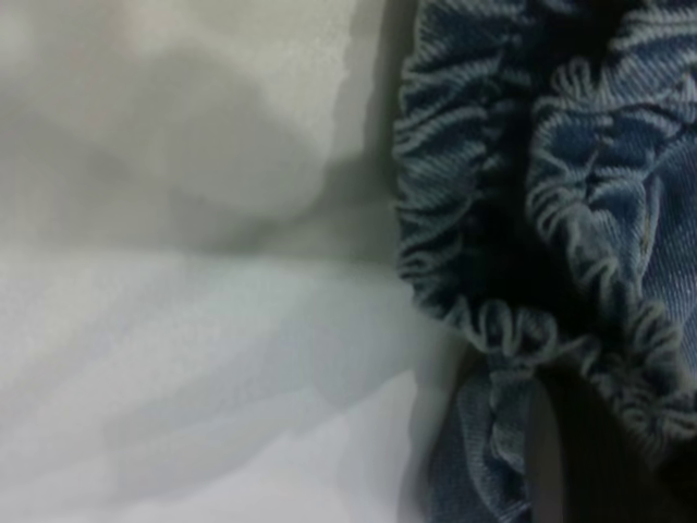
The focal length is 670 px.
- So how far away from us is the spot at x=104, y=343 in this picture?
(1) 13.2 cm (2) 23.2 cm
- 1
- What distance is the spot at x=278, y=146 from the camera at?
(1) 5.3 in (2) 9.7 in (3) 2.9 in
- 1
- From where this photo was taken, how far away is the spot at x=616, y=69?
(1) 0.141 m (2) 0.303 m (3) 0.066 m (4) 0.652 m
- 1
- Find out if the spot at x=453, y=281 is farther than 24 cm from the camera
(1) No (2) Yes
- 1
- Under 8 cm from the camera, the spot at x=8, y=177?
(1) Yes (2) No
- 2
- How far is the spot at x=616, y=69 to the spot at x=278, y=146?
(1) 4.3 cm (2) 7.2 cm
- 2
